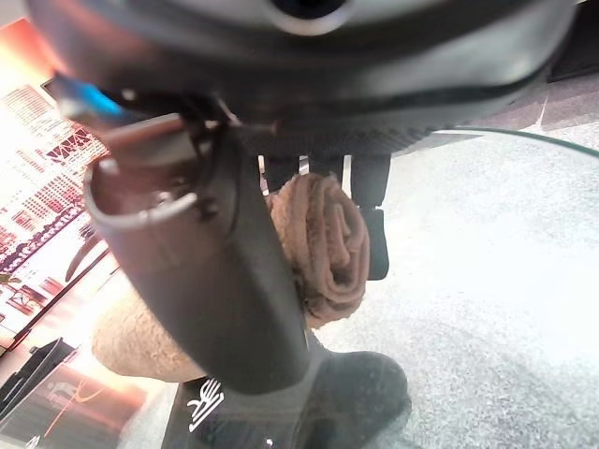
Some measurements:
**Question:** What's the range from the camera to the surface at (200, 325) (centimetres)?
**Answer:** 7.2 cm

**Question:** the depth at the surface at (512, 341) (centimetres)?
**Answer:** 14.1 cm

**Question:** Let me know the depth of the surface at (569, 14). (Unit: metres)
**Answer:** 0.042 m

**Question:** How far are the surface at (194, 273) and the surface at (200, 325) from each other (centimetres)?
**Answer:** 1.8 cm

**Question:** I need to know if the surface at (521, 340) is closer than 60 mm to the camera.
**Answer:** No

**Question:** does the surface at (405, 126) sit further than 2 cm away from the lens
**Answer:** Yes

